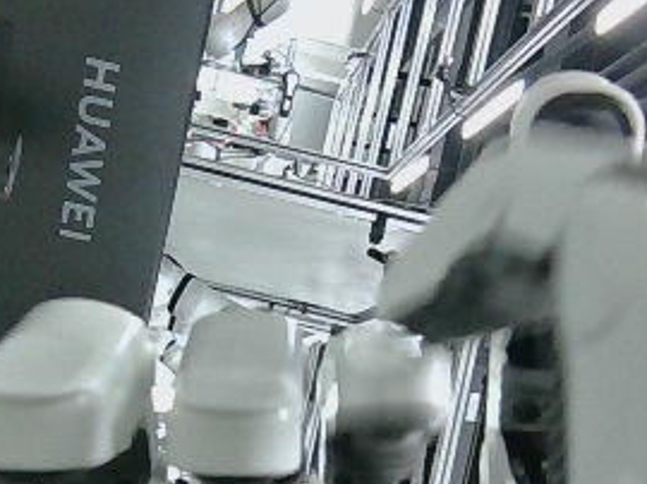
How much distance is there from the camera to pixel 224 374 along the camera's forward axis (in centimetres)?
19.0

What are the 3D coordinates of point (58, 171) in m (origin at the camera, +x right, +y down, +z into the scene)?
(-0.148, -0.039, 0.624)

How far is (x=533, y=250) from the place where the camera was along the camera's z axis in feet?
0.47

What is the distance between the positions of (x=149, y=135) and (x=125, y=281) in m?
0.09

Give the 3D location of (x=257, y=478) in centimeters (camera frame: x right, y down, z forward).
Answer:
(-1.1, 4.1, 18.8)

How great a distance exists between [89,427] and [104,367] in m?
0.01

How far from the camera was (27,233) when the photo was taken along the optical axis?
641mm

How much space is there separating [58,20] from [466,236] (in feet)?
1.58

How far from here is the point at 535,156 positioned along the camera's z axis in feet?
0.46

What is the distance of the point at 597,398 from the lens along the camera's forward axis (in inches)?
4.26

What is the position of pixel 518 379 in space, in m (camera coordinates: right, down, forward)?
(0.033, 0.024, 0.189)

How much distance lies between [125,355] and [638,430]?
0.10 meters

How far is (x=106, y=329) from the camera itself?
181mm

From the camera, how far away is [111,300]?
25.73 inches

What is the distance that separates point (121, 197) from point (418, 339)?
0.47m

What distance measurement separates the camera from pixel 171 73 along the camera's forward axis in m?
0.60

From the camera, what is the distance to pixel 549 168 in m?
0.14
